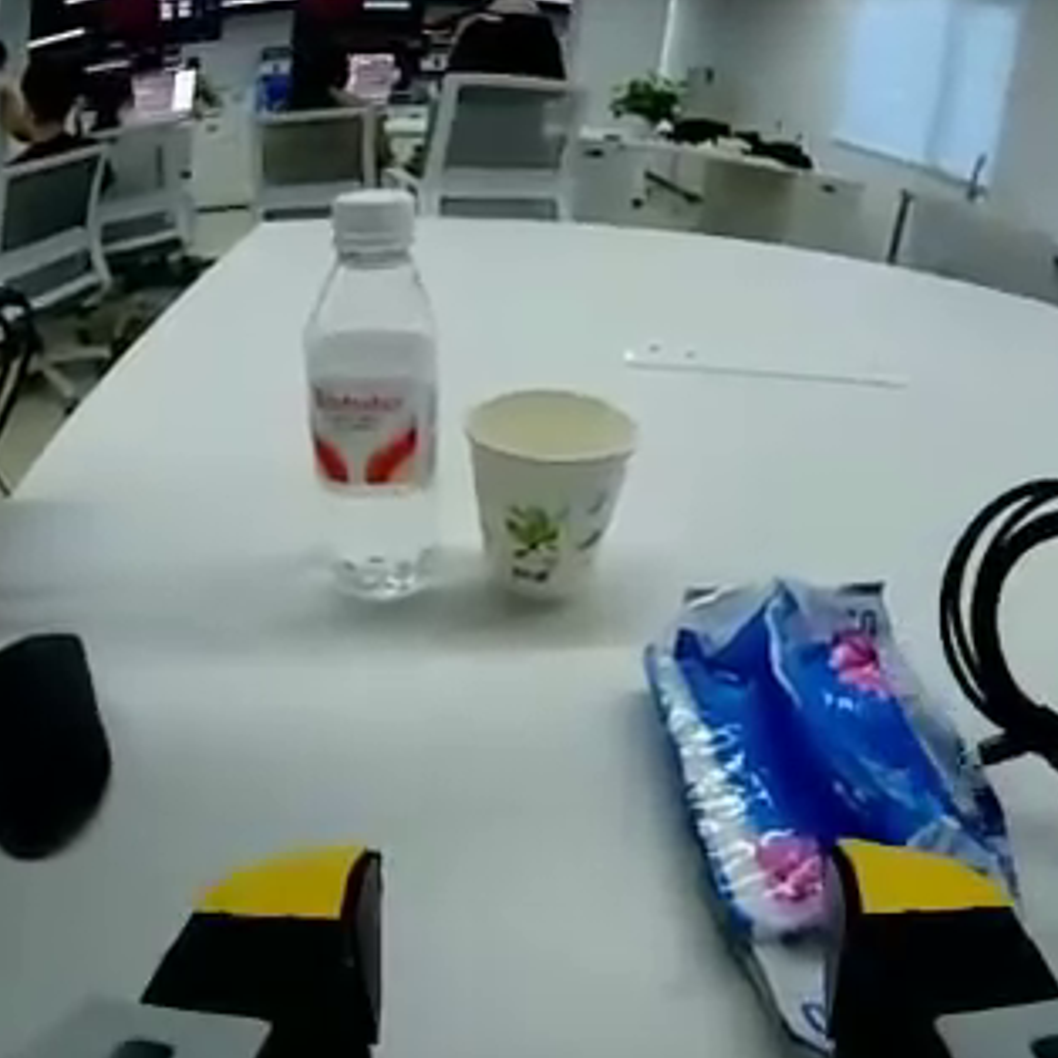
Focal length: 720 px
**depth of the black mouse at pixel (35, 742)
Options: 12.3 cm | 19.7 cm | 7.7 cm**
19.7 cm

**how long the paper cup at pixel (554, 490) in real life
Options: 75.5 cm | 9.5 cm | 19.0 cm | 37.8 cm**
9.5 cm

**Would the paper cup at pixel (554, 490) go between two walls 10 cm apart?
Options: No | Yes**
Yes

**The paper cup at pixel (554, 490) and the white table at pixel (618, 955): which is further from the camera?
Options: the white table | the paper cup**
the paper cup

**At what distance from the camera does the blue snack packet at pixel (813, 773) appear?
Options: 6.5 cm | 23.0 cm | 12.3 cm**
23.0 cm

